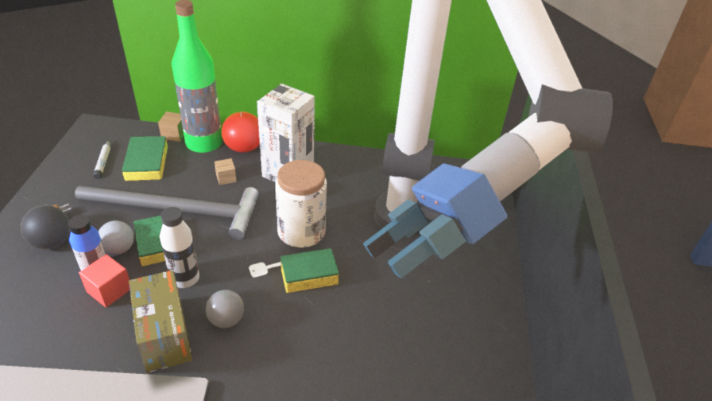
What's the depth to the sponge @ (145, 158)?
a) 1960 millimeters
b) 1146 millimeters
b
How far away does the bottle @ (85, 241) sit from the point where this was shot?
a) 578 millimeters
b) 904 millimeters
b
Give the depth of point (146, 114) relative to the camera.
a) 3208 millimeters
b) 1596 millimeters
b
Can you tell how much farther the camera is from the block @ (172, 126) than from the jar @ (301, 203)?
a) 138 millimeters
b) 257 millimeters
b
What's the camera depth reading for point (96, 251)?
a) 220 millimeters
b) 451 millimeters
c) 924 millimeters
c
